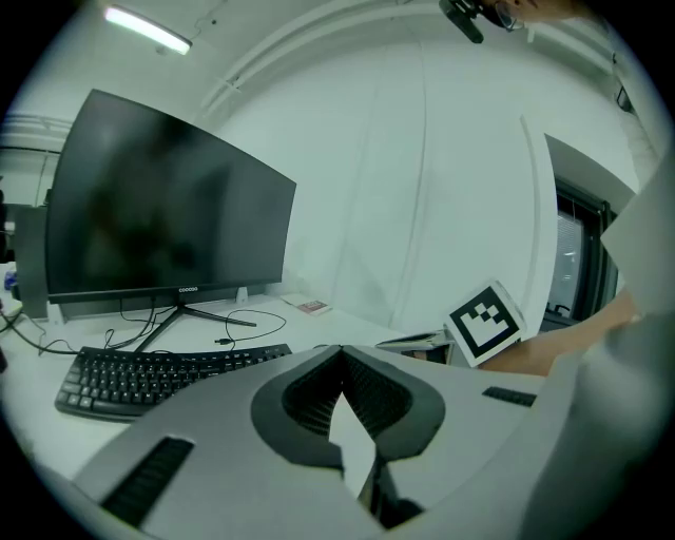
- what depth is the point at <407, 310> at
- 57.6 cm.
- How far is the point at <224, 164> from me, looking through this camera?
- 27.4 cm.
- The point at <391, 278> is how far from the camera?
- 60.8 cm.
